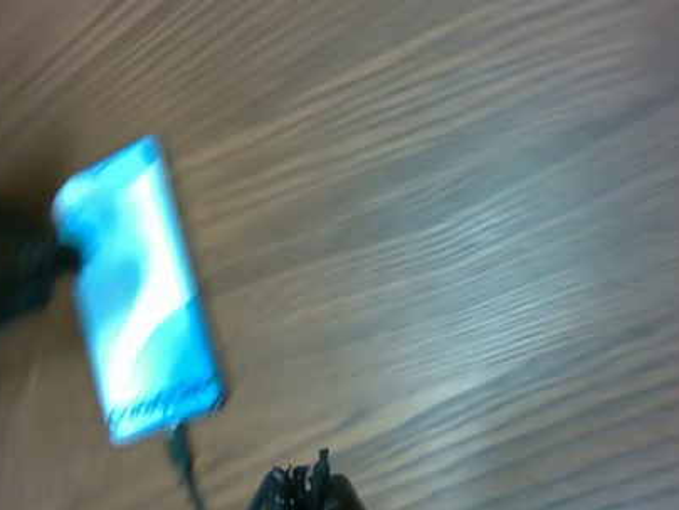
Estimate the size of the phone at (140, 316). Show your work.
True size ≈ 15.9 cm
Opposite edges: (99, 162), (171, 427)
Size in pixels = √((171 - 99)² + (427 - 162)²) = 275 px
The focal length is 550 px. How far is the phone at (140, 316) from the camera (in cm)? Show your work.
Distance from the camera = focal length · true size / size in pixels = 550 · 15.9 / 275 = 31.8 cm
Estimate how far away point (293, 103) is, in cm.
28.7
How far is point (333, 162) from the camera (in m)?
0.277
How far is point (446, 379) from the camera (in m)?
0.250
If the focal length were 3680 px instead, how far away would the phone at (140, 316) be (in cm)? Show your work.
Distance from the camera = focal length · true size / size in pixels = 3680 · 15.9 / 275 = 212.8 cm
